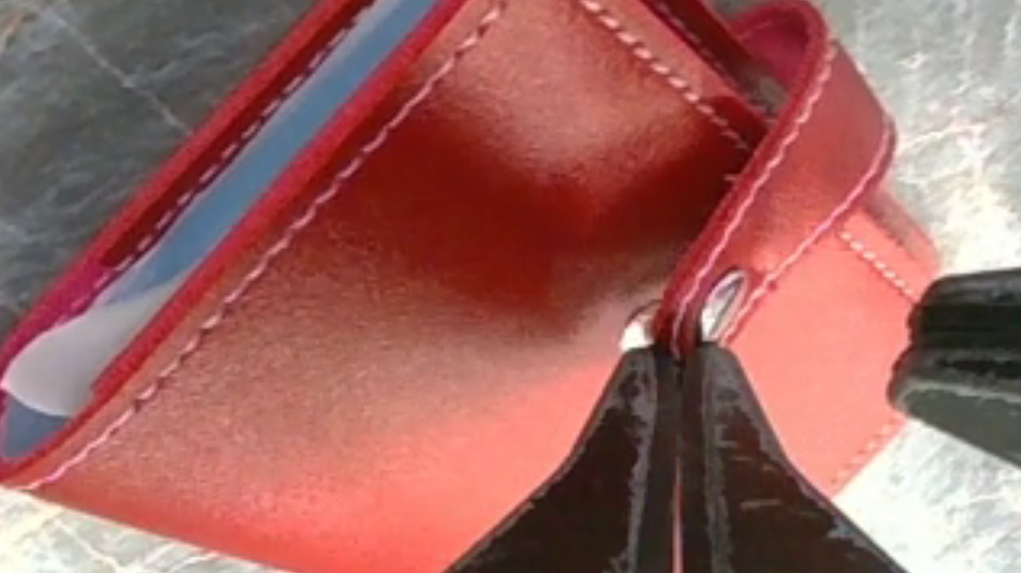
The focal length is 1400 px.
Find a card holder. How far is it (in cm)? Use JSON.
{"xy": [539, 165], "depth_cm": 13.4}
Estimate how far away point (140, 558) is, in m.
0.160
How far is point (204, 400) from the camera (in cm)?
12.8
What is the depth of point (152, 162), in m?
0.131
